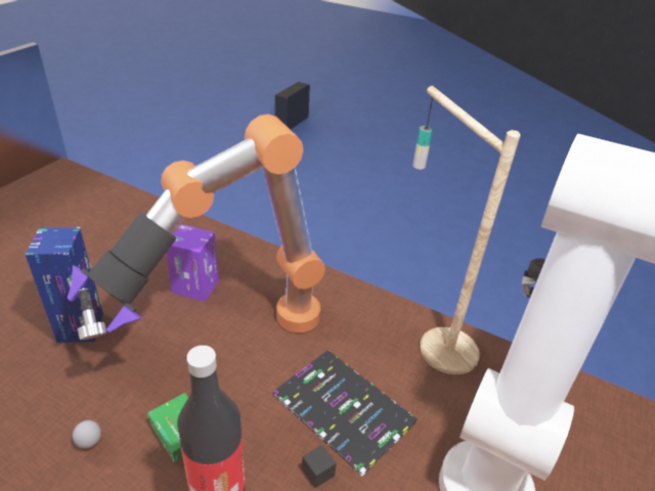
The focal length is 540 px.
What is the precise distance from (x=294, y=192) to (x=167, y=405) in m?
0.39

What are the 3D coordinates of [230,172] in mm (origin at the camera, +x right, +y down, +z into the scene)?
(-142, -108, 791)

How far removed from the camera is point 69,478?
765 mm

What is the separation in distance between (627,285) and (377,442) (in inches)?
66.15

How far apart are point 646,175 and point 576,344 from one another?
7.47 inches

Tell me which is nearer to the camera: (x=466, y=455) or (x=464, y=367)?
(x=466, y=455)

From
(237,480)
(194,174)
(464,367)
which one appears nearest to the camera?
(237,480)

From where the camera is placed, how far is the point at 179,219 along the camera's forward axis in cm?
81.9

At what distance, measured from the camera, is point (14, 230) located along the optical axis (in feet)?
3.96

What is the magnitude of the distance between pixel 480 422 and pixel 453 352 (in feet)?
1.07

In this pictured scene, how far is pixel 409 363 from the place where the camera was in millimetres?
979

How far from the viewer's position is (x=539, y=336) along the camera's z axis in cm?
59.6

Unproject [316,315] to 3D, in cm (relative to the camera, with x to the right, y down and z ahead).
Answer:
(-2.1, 13.1, 101.4)

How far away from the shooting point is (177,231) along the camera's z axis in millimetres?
1034

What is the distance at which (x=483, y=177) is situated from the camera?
8.935 feet

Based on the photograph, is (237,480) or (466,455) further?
(466,455)

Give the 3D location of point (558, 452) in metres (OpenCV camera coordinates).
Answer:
(0.262, 0.236, 0.635)

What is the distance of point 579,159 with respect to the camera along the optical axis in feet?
1.68

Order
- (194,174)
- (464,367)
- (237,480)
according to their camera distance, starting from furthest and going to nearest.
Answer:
(464,367) > (194,174) > (237,480)

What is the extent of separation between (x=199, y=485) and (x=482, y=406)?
364 mm

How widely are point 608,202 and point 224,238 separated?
0.88 meters

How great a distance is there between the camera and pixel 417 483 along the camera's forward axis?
2.632ft
